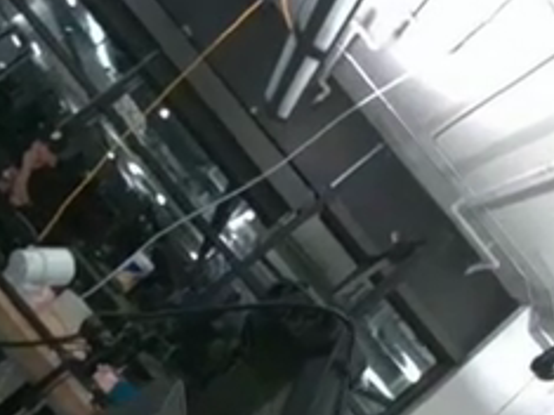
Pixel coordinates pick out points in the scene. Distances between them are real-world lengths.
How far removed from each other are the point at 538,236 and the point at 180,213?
1987mm

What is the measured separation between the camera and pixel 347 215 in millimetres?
4650

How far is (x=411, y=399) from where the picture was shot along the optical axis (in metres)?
4.427

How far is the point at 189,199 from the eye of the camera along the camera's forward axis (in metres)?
4.361

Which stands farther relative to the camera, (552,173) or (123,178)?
(123,178)

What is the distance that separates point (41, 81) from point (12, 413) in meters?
2.471

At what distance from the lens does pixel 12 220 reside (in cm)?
397.7

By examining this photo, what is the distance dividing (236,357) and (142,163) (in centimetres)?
377.3

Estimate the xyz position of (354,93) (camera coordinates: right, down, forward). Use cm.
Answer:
(47.5, -68.1, 467.1)

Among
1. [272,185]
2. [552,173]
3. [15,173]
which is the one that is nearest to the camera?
[552,173]

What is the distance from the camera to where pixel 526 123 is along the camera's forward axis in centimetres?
357.6

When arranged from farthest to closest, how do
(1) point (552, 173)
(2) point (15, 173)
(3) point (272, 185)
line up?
(3) point (272, 185) → (2) point (15, 173) → (1) point (552, 173)

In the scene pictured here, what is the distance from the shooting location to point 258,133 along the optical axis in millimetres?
4566

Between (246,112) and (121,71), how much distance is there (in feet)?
2.433

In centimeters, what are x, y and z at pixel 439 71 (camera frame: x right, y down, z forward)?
(81.8, -67.3, 385.9)

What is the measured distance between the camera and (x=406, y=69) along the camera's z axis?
160.85 inches

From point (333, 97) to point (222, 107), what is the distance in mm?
719

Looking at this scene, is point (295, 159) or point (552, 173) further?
point (295, 159)

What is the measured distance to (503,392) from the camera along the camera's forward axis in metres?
4.428

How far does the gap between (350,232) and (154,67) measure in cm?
148.8

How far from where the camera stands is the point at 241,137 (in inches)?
178.72

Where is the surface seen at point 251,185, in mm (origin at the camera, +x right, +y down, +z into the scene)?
(-145, -123, 4502)
